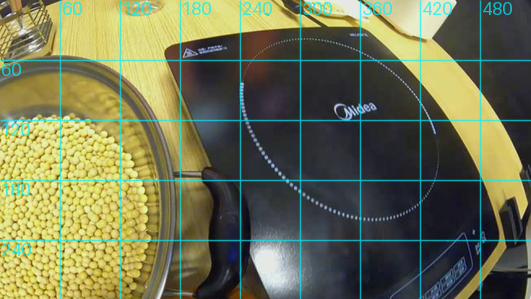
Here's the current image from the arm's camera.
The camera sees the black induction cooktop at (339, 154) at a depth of 0.178 m.
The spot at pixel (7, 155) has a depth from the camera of 0.143 m.
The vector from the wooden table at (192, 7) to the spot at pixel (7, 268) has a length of 0.422 m.
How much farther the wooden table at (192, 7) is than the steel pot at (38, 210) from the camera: 0.183 m.
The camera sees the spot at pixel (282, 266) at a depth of 0.135 m.
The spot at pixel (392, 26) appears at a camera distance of 0.416 m.
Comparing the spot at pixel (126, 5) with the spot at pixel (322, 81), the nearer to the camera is the spot at pixel (322, 81).
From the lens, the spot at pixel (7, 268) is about 0.103 m away.
